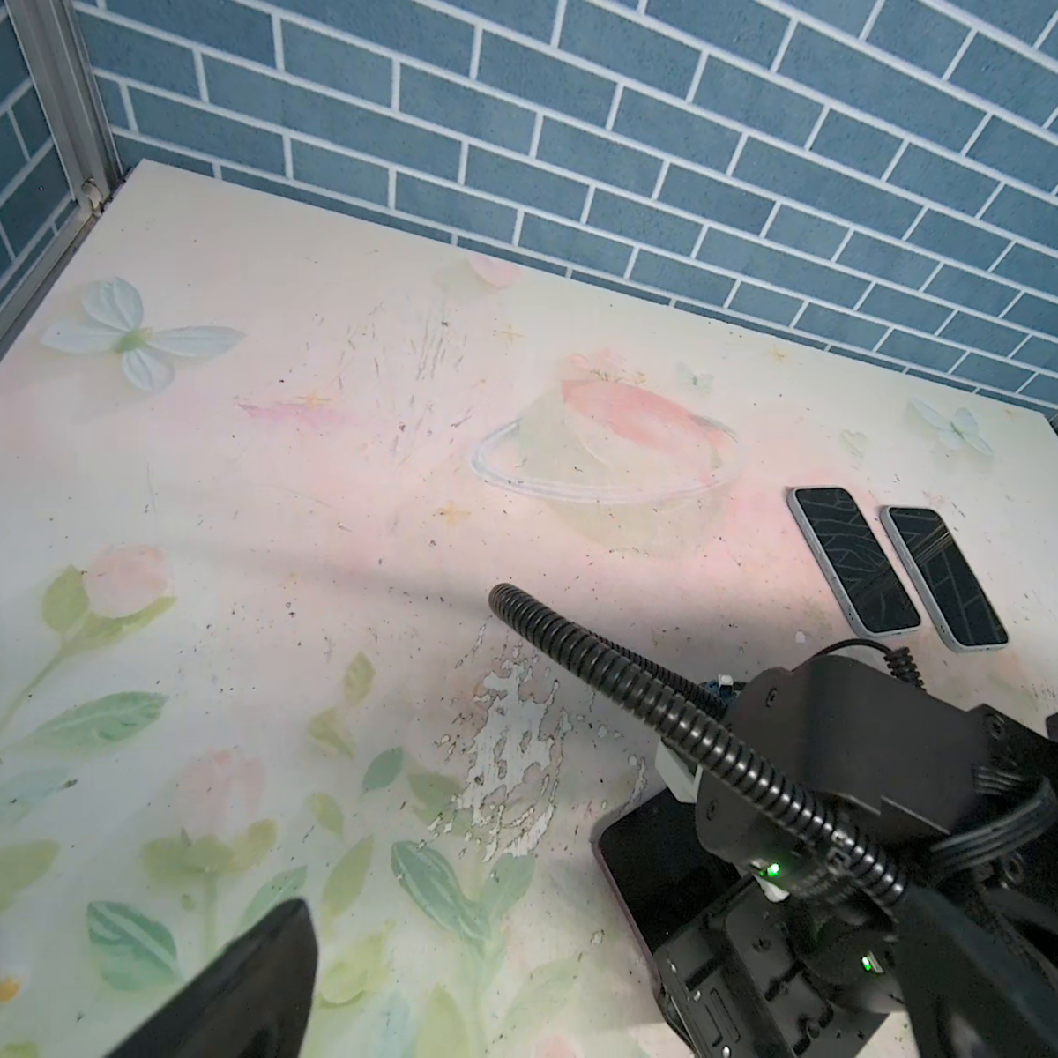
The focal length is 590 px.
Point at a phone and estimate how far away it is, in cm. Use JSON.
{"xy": [840, 538], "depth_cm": 54.4}
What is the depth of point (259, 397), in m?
0.435
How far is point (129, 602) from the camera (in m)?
0.334
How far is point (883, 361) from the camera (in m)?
0.782
